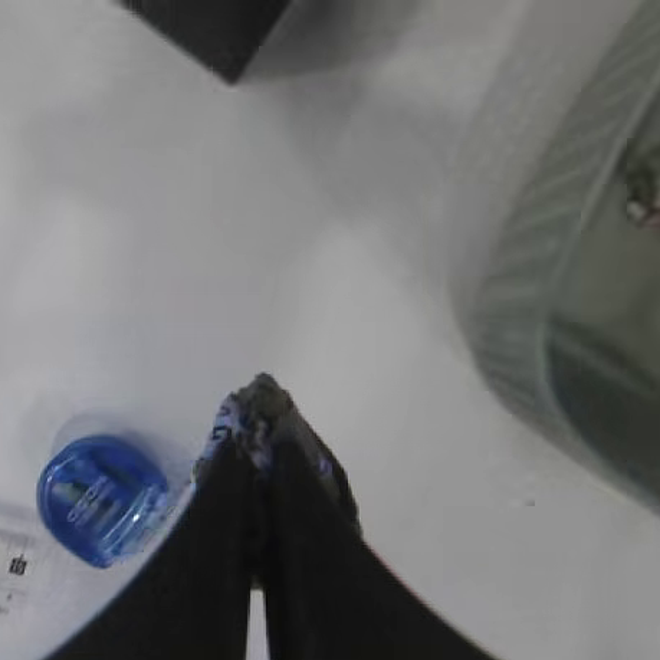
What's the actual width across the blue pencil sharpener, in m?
0.044 meters
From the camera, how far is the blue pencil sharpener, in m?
0.238 meters
